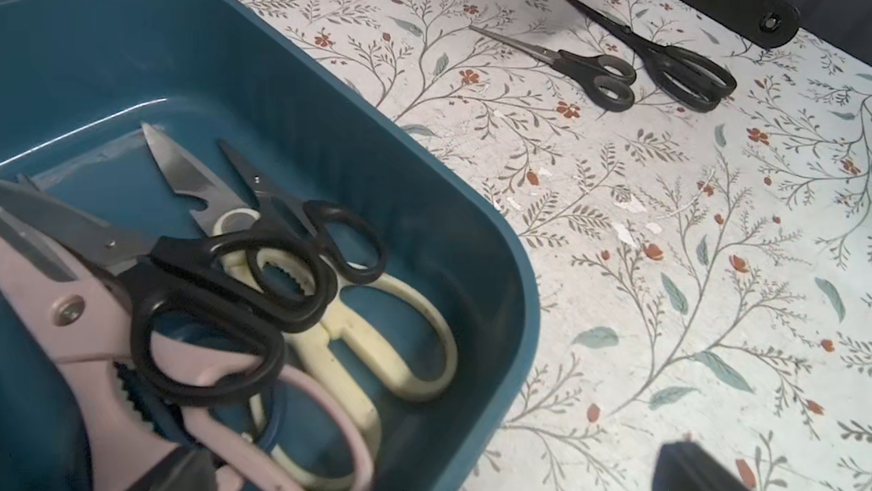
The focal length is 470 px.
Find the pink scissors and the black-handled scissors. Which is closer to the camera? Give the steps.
Pink scissors: pixel (75, 319), depth ≈ 17.1 cm
Black-handled scissors: pixel (686, 73), depth ≈ 38.8 cm
Compare the depths: 17.1 < 38.8
Closer to the camera: pink scissors
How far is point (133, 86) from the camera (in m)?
0.243
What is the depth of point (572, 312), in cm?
23.6
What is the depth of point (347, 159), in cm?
21.9
